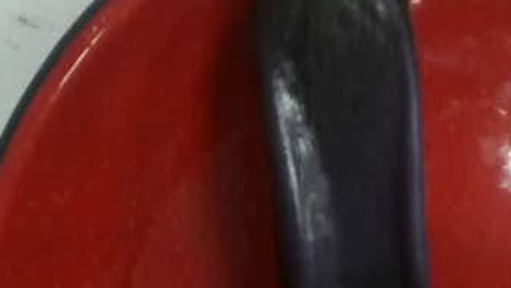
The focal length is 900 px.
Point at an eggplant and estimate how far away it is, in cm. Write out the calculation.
Pixel: (346, 231)
Edges: (281, 240), (424, 223)
Apparent span = √((424 − 281)² + (240 − 223)²) = 144 px
Actual span ≈ 3.2 cm
Distance from the camera = focal length × actual span / apparent span = 900 × 3.2 / 144 = 20.0 cm
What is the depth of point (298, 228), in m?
0.21
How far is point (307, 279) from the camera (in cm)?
20.6
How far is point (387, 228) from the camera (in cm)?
20.5
